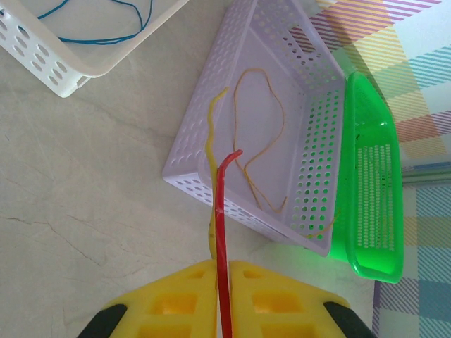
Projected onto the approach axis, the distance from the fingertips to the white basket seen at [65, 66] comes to 0.125 metres.
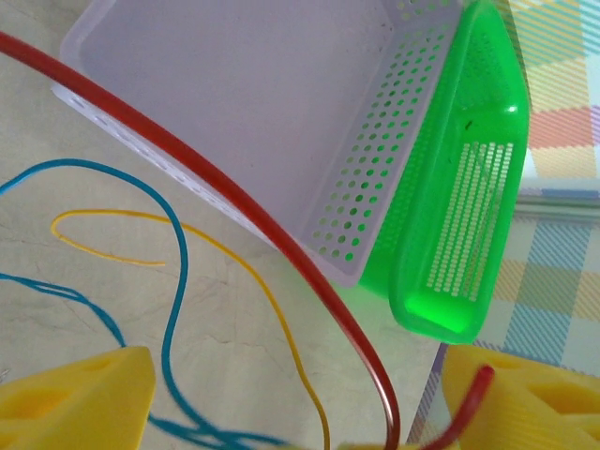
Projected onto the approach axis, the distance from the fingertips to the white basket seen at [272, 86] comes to 0.280 metres.
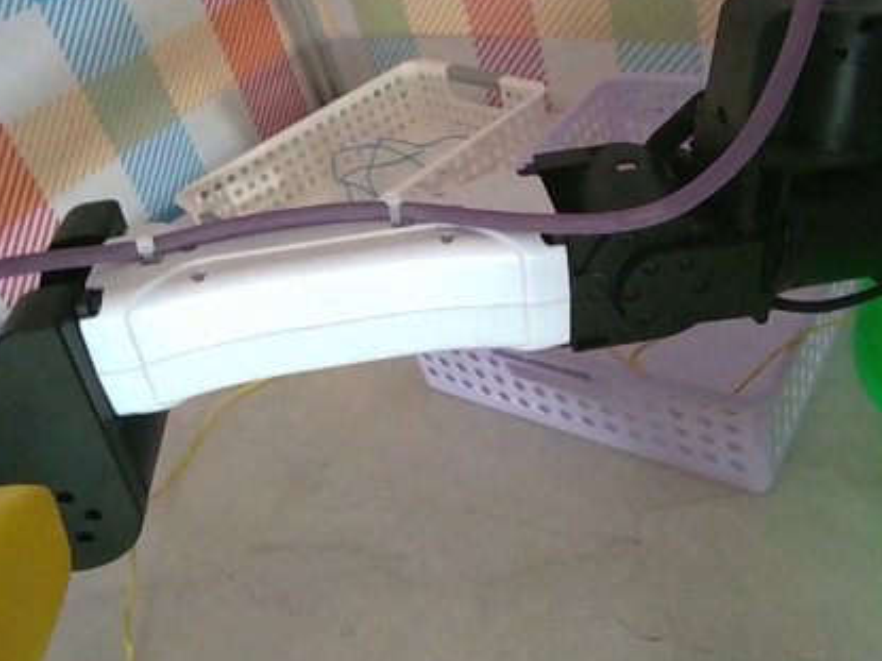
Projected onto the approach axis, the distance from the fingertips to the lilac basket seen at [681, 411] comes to 0.272 metres.
